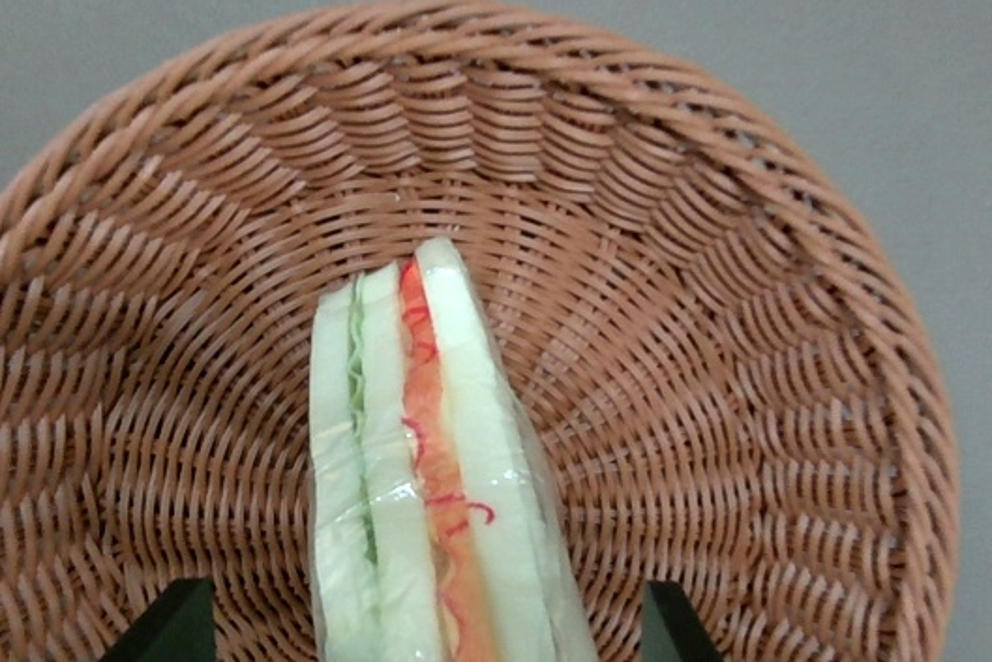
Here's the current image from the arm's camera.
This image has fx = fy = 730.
[request] Approach-axis distance from fingertips to the basket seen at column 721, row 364, please.
[reply] 83 mm
[request] Estimate how far the basket sits to the left or right of the gripper tips.
[reply] 90 mm to the right
[request] up or down in the cam view to aim at the basket
[reply] up
